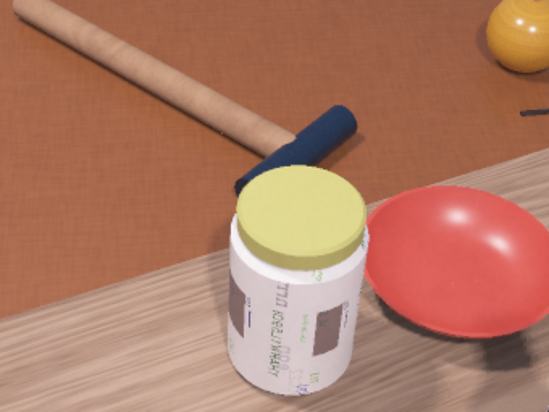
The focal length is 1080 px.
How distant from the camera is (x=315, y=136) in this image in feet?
2.535

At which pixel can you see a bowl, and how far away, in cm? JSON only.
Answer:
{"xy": [462, 262], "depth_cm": 71.9}

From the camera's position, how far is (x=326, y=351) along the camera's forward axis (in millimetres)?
612

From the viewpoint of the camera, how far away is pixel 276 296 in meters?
0.576

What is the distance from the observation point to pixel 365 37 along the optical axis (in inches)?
35.84

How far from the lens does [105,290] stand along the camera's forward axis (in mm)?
692

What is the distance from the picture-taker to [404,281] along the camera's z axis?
0.703 m

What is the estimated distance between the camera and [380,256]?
70.7cm

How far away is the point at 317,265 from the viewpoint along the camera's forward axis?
562 millimetres
